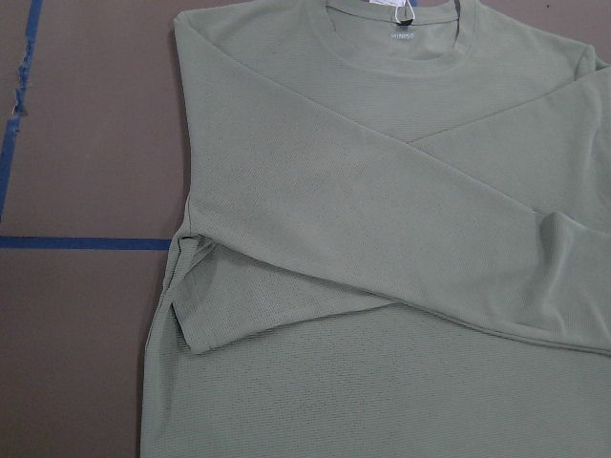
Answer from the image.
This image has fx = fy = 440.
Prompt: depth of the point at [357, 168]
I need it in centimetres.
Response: 43.6 centimetres.

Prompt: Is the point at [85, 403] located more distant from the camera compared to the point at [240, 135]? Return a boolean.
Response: False

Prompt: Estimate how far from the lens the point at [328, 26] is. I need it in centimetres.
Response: 48.5 centimetres.

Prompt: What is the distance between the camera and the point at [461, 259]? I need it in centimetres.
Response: 42.4 centimetres.

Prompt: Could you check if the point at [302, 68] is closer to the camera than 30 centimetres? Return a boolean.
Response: False

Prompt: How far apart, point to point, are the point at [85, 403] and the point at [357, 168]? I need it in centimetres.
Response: 30.7 centimetres.

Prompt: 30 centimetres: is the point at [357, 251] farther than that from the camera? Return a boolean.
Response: True

